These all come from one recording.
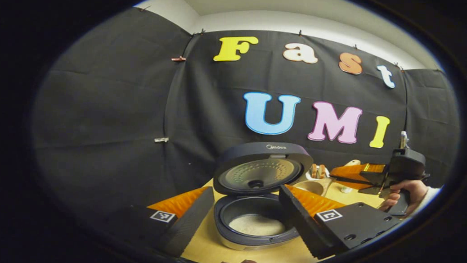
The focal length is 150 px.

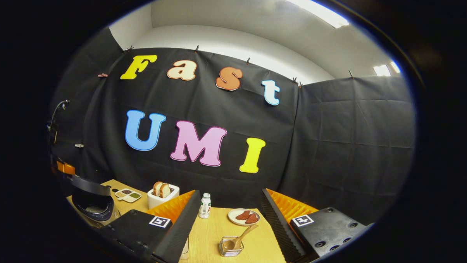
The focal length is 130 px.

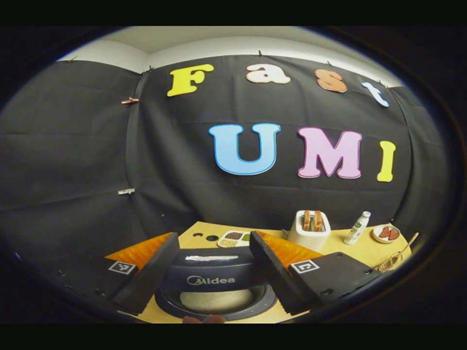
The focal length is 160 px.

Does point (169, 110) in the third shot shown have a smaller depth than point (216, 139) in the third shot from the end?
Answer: Yes
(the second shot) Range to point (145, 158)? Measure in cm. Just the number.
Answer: 70.6
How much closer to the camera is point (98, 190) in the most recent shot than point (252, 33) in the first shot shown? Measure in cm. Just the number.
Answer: 11.4
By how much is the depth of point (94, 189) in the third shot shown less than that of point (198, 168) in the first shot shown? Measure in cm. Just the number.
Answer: 40.8
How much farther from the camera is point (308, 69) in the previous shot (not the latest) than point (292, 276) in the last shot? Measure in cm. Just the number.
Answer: 133.1
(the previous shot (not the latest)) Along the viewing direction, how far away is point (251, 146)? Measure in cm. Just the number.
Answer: 94.2
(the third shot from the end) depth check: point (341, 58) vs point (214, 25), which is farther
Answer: point (214, 25)
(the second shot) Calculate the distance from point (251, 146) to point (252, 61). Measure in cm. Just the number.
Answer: 99.4
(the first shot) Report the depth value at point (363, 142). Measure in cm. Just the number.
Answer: 67.9
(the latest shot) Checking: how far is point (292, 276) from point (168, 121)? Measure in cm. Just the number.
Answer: 85.9
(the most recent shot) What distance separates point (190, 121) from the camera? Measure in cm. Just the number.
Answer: 71.6
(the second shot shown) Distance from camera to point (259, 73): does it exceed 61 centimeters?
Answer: Yes
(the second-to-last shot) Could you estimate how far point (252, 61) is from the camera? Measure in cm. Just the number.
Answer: 112.8
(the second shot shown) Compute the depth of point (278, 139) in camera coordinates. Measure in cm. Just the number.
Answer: 102.3
